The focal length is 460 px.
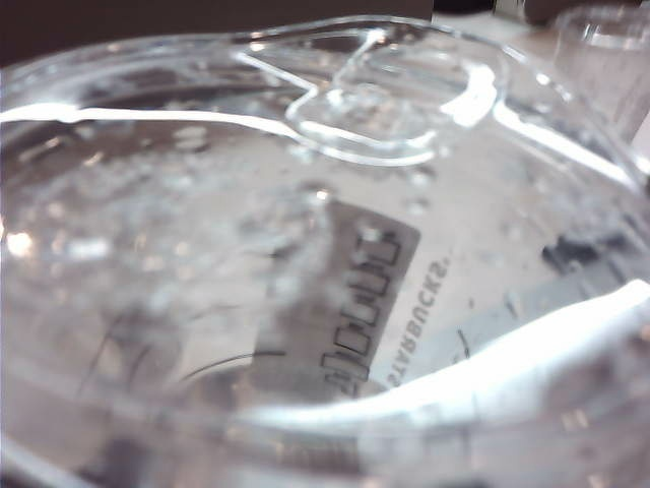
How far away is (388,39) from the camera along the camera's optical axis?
0.547 metres

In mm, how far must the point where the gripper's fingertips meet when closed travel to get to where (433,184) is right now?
253

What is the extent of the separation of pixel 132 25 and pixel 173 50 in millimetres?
82

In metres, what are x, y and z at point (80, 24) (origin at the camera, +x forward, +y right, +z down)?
(0.441, -0.241, -0.210)

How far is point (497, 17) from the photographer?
0.897 metres

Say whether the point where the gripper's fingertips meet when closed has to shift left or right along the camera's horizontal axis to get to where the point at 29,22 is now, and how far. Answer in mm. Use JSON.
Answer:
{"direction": "left", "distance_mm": 267}

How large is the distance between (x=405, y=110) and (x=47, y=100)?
27.8cm

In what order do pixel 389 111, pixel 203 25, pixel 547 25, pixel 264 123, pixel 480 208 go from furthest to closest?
pixel 547 25, pixel 203 25, pixel 389 111, pixel 264 123, pixel 480 208

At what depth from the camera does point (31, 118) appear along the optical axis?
0.982 feet

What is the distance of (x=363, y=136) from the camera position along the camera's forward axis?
36.2cm

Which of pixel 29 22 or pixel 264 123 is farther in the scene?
pixel 29 22

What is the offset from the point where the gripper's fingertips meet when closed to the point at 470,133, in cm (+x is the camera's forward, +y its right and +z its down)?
(29.3, 12.4, -13.2)

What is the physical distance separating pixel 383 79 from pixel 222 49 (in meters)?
0.157

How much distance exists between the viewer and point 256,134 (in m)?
0.335

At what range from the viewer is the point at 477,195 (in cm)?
31.9

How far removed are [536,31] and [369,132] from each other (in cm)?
66.5

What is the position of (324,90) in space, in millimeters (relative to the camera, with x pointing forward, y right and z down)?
(416, -8, -139)

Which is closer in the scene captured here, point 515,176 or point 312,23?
point 515,176

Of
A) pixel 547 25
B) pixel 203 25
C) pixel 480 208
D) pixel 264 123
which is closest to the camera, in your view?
pixel 480 208

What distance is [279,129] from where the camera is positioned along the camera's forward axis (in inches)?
13.67

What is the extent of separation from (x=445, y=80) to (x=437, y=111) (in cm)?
7.6

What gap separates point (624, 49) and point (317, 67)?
0.258 m

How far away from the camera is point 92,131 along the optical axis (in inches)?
11.88

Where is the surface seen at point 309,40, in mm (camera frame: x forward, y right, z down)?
(518, -27, -229)

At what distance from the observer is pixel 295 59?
0.460 metres

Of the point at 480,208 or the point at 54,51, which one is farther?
the point at 54,51
